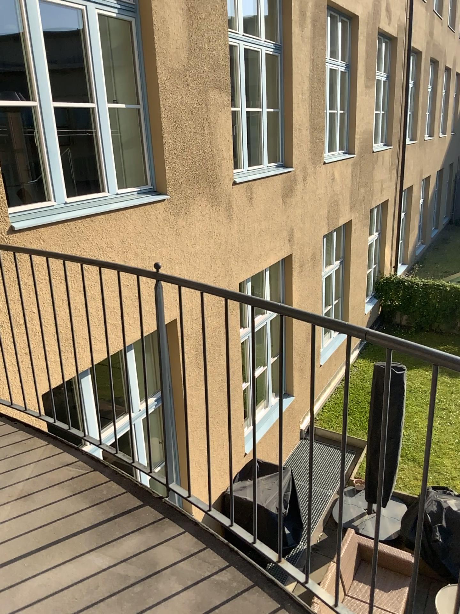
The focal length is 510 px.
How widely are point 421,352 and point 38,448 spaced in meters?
2.15

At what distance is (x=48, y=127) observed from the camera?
12.8 feet

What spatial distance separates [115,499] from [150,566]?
0.44 m

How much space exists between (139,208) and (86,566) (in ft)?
10.9

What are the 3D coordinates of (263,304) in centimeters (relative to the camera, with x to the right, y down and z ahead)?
(10, 0, 161)

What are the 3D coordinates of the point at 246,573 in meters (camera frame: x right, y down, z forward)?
(0.06, 0.97, 1.85)

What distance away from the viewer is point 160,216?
4.71 m

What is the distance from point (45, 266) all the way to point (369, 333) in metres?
3.03

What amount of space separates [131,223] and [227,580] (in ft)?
11.1

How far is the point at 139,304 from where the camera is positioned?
3539 millimetres

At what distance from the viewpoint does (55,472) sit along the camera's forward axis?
2459 millimetres

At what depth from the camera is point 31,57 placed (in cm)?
374

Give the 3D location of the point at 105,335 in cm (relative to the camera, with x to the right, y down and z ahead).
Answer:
(-101, 24, 408)

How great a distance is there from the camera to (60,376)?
159 inches

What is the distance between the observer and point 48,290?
12.5 feet

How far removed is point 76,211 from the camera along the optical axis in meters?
4.16

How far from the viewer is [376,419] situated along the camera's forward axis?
1.36 meters
